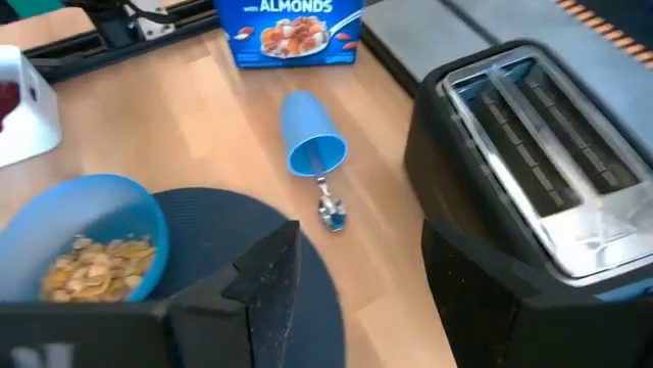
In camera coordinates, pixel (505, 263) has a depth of 2.9 inches.
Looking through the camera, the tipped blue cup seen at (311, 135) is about 15.4 inches away.
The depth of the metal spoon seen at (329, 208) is 16.5 inches.
